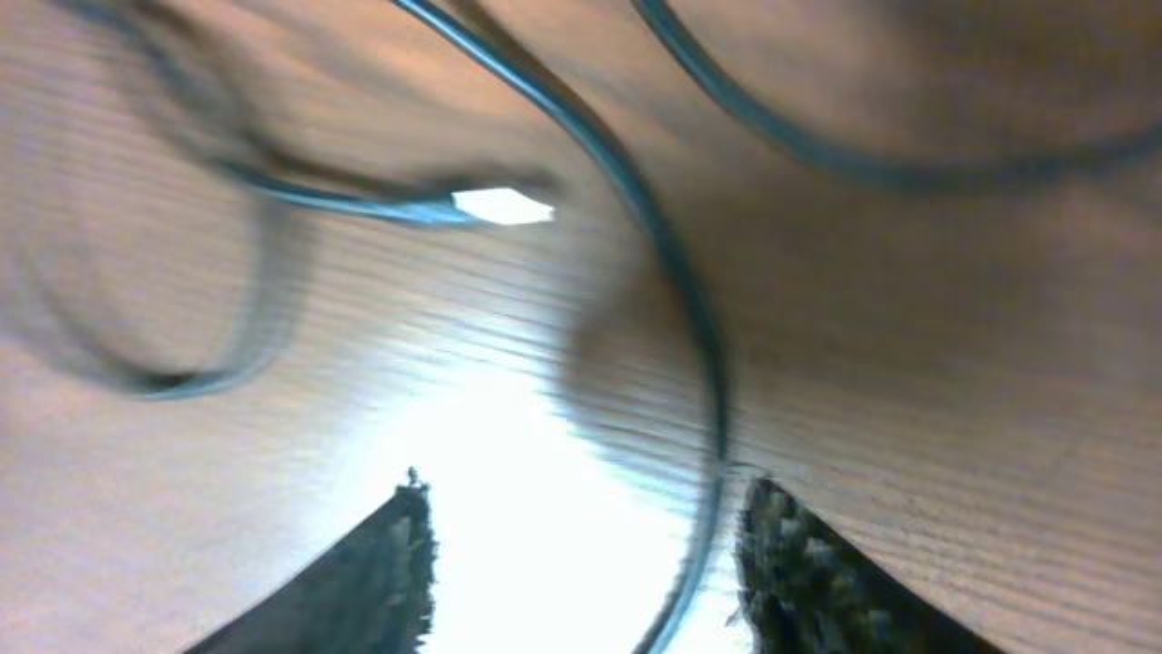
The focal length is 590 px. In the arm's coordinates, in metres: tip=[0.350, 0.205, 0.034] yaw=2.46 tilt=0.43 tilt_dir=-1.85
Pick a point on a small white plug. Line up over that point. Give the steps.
Small white plug: pixel (505, 208)
Spot straight below the gripper: (608, 470)
Offset right in the picture: about -0.024 m
Offset up in the picture: about 0.060 m
Picture right, in the arm's axes = (cos(yaw), sin(yaw)) = (cos(2.46), sin(2.46)) = (-0.777, 0.630)
Picture up, in the arm's axes = (-sin(yaw), cos(yaw)) = (-0.630, -0.777)
Move = offset right * picture right + offset up * picture up = -0.024 * (-0.777, 0.630) + 0.060 * (-0.630, -0.777) = (-0.019, -0.062) m
Goal = tip + move = (0.350, 0.205) + (-0.019, -0.062) = (0.331, 0.143) m
Length of the move = sqrt((-0.019)^2 + (-0.062)^2) = 0.065 m
Already lined up (within 0.02 m)? 0.065 >= 0.02, so no
